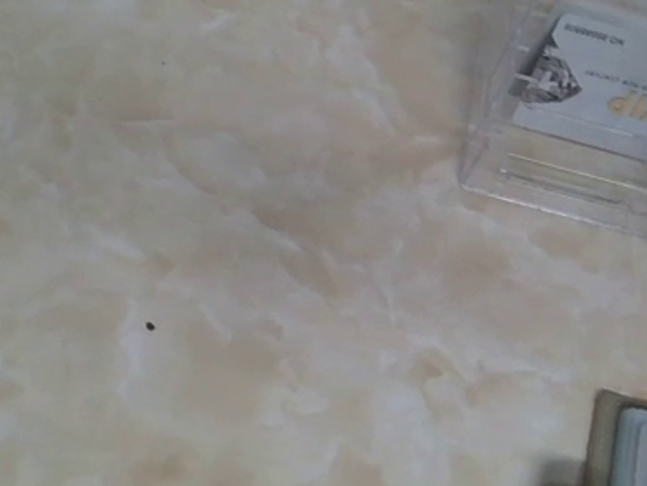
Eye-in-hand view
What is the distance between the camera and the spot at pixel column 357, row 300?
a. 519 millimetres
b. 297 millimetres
b.
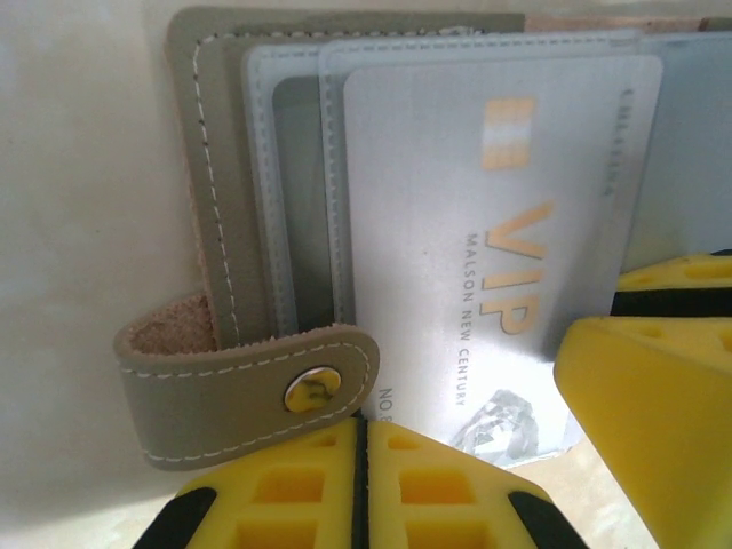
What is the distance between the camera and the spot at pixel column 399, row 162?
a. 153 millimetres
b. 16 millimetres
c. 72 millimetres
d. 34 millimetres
c.
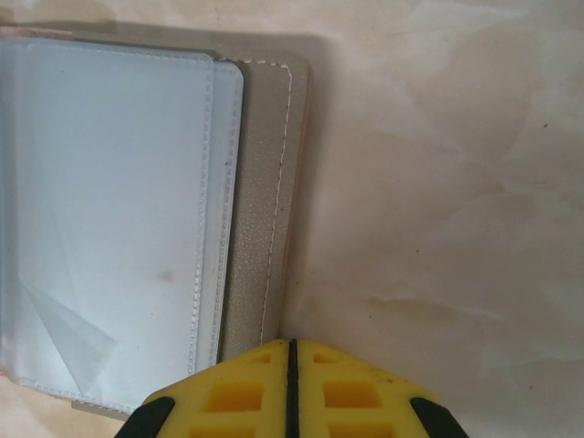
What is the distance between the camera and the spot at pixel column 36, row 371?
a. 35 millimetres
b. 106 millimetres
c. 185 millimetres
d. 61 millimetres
b.
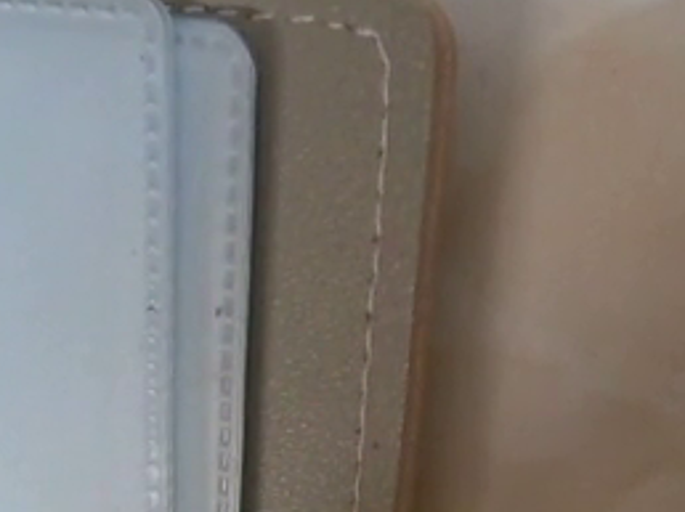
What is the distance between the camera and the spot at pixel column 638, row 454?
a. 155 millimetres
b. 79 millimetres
b.
